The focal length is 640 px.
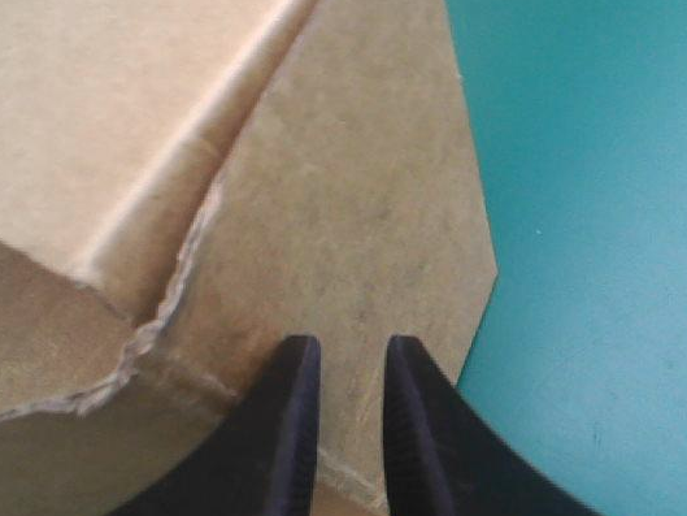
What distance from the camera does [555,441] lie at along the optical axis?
0.243 m

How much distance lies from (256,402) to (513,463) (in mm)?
36

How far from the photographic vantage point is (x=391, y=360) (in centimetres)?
10.9

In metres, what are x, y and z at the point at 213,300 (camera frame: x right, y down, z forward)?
(-0.020, 0.006, 0.099)

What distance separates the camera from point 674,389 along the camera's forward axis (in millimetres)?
236

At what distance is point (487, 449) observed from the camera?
0.274 feet

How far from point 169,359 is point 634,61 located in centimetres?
26.3

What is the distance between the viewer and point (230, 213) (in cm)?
9.8

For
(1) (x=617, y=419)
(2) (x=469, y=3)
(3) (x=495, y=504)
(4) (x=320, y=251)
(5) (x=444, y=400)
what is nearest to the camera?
(3) (x=495, y=504)

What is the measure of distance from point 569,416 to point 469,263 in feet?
0.235

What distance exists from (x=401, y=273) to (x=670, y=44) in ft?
0.642

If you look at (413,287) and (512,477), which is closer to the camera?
(512,477)

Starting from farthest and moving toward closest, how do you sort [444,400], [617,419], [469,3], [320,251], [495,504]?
[469,3], [617,419], [320,251], [444,400], [495,504]

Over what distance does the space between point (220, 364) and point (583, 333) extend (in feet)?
0.614

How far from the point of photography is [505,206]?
0.918 feet

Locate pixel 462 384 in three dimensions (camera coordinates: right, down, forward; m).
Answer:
(0.048, 0.050, 0.261)

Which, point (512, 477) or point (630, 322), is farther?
point (630, 322)

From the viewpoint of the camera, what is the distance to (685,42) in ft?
0.906

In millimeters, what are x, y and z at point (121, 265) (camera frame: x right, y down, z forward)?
(-30, 1, 88)

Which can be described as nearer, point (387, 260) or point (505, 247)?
point (387, 260)

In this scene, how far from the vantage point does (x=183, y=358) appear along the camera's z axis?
0.314ft

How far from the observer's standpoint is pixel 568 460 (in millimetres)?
240
